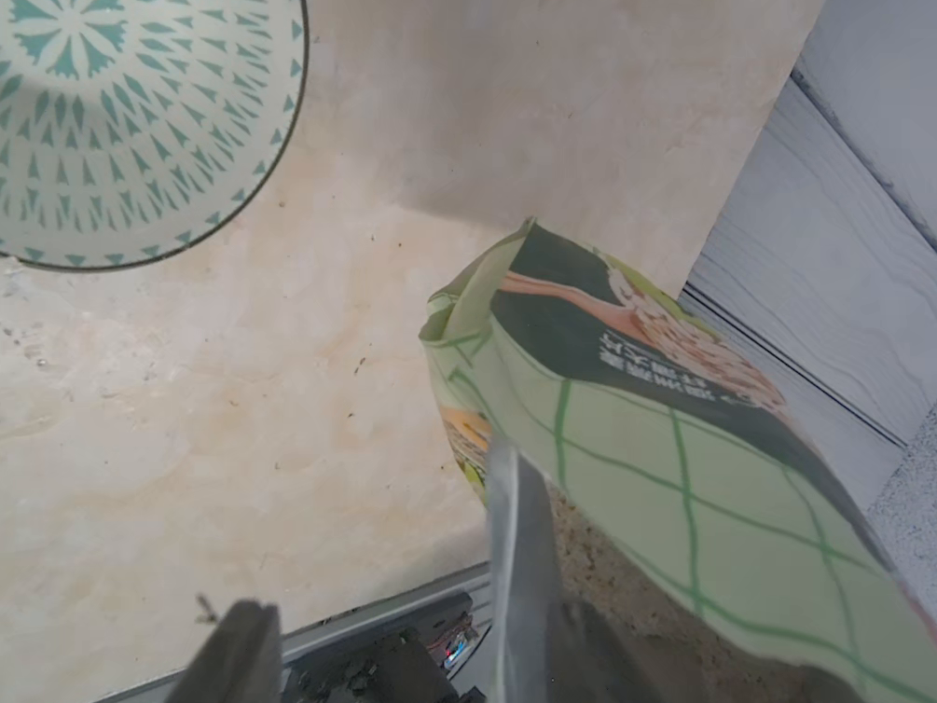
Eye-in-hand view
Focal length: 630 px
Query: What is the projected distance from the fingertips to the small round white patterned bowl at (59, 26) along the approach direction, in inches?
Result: Looks like 5.6 inches.
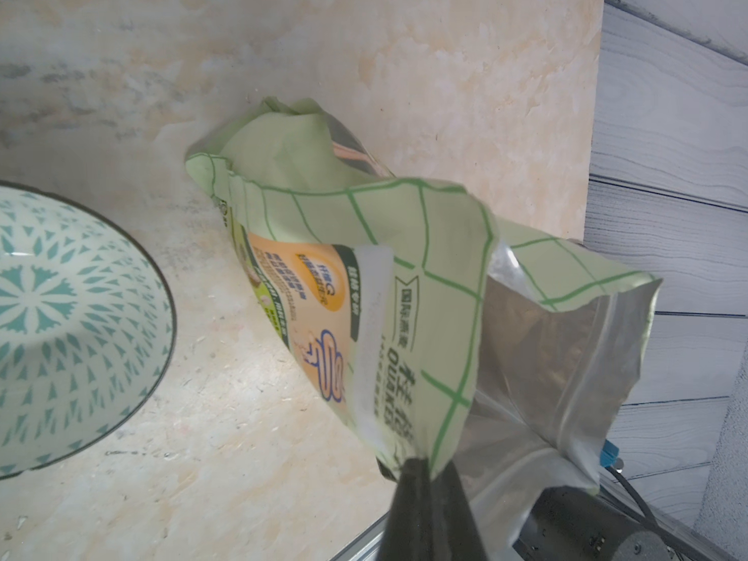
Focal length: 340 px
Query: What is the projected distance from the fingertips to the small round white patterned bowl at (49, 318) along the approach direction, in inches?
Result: Looks like 3.3 inches.
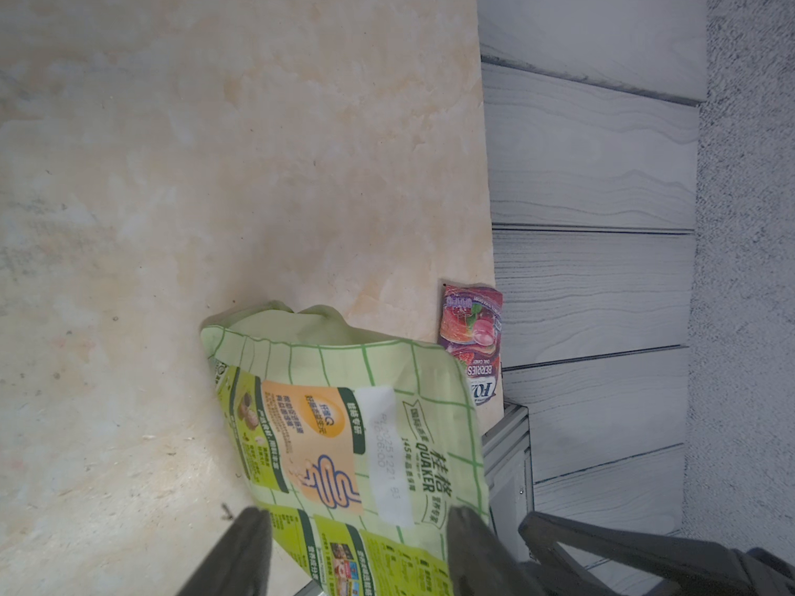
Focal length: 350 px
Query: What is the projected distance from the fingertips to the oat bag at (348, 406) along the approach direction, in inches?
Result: Looks like 2.5 inches.
